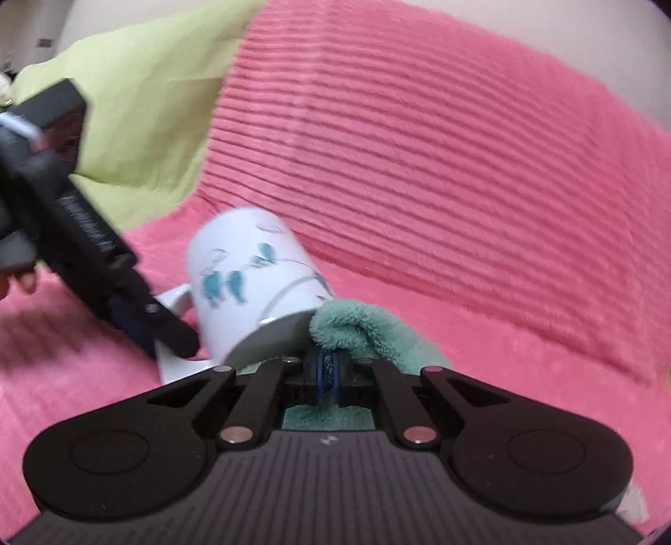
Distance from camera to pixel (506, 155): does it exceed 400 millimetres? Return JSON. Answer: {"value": false}
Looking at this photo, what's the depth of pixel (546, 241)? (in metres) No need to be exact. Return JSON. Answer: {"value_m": 0.31}
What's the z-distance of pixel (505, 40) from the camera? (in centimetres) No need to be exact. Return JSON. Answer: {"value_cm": 29}
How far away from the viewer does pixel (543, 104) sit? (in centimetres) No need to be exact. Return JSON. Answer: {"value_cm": 29}
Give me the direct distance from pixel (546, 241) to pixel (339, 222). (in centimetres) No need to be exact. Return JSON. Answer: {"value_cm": 26}
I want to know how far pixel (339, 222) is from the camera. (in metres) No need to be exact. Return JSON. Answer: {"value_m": 0.38}
